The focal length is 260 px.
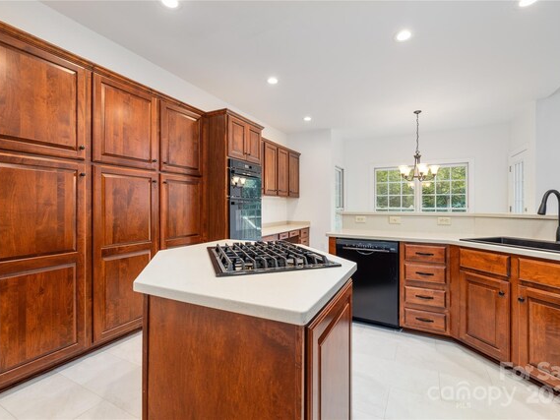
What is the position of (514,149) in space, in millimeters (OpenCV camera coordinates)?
(3881, -1009, 4270)

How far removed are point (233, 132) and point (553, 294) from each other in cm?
296

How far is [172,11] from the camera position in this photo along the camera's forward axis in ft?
6.50

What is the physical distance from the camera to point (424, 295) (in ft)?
7.57

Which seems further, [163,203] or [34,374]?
[163,203]

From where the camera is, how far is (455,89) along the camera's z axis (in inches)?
129

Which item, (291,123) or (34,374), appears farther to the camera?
(291,123)

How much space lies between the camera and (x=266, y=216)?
459 centimetres

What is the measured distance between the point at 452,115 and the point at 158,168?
14.7 feet

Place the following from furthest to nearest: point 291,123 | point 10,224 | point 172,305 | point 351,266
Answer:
1. point 291,123
2. point 10,224
3. point 351,266
4. point 172,305

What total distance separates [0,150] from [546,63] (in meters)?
4.64

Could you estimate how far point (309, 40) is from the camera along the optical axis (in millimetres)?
2321

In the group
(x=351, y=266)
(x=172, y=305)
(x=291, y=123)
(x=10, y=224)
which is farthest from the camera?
(x=291, y=123)

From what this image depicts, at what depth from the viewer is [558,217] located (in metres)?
1.99

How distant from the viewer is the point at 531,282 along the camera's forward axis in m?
1.69

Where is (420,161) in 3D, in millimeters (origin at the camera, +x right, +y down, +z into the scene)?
(2852, -974, 5266)

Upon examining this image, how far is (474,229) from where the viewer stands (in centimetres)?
250

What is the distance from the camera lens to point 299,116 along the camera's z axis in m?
4.27

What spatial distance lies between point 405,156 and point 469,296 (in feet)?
12.9

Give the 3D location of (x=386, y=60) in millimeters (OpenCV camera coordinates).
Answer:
(1068, -1499, 2619)

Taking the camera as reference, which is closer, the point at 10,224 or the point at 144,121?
the point at 10,224

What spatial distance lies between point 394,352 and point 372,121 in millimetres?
3702

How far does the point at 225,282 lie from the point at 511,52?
11.0ft
